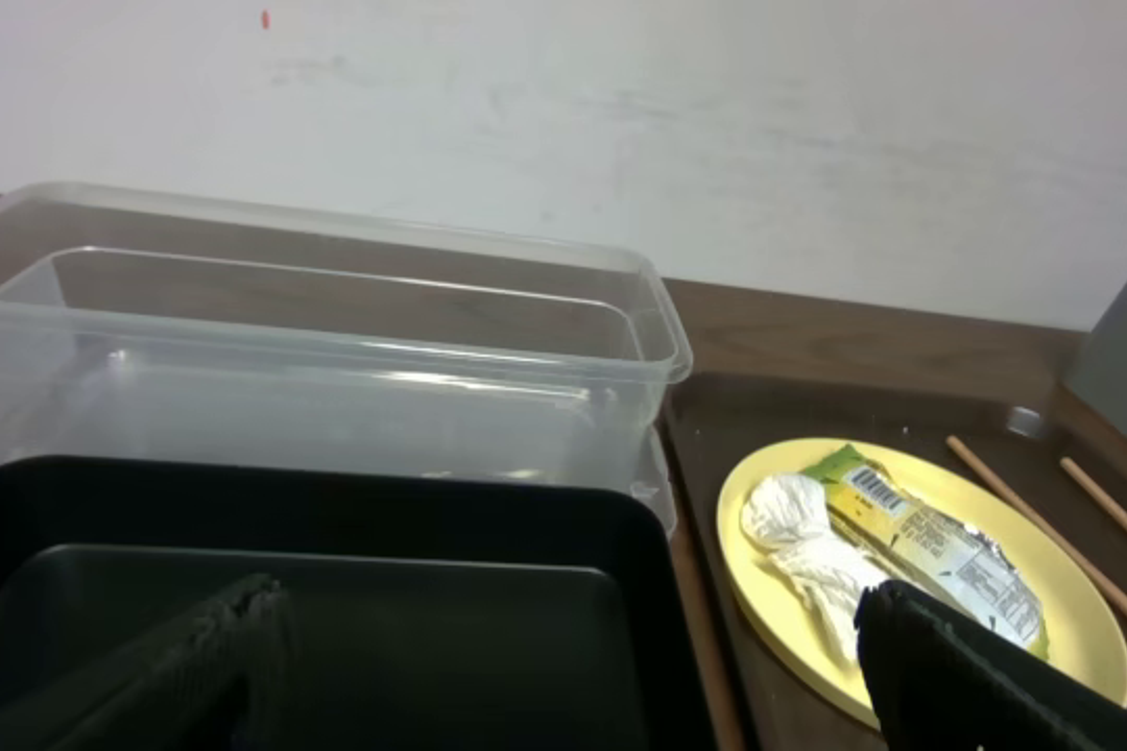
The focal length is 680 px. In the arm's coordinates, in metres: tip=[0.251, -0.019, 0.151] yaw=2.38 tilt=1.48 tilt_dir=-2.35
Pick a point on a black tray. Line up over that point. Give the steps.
Black tray: pixel (491, 633)
Going straight down, the gripper lands: below the image
Error right in the image ≈ -0.009 m
Error up in the image ≈ 0.114 m
Image right, in the arm's axes = (cos(yaw), sin(yaw)) = (cos(2.38), sin(2.38)) = (-0.724, 0.690)
Image up, in the arm's axes = (-sin(yaw), cos(yaw)) = (-0.690, -0.724)
Move = error right × image right + error up × image up = -0.009 × (-0.724, 0.690) + 0.114 × (-0.690, -0.724) = (-0.072, -0.089) m
New position = tip + move = (0.251, -0.019) + (-0.072, -0.089) = (0.179, -0.108) m
Length of the move = √((-0.072)² + (-0.089)²) = 0.114 m
Lined up before moving (within 0.02 m)? 0.114 ≥ 0.02, so no
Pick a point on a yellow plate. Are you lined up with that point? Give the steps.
Yellow plate: pixel (1088, 649)
Going straight down, the gripper lands: below the image
Error right in the image ≈ 0.254 m
Error up in the image ≈ 0.128 m
Image right, in the arm's axes = (cos(yaw), sin(yaw)) = (cos(2.38), sin(2.38)) = (-0.724, 0.690)
Image up, in the arm's axes = (-sin(yaw), cos(yaw)) = (-0.690, -0.724)
Move = error right × image right + error up × image up = 0.254 × (-0.724, 0.690) + 0.128 × (-0.690, -0.724) = (-0.272, 0.083) m
New position = tip + move = (0.251, -0.019) + (-0.272, 0.083) = (-0.021, 0.064) m
Length of the move = √((-0.272)² + 0.083²) = 0.284 m
Lined up (within 0.02 m)? 0.284 ≥ 0.02, so no
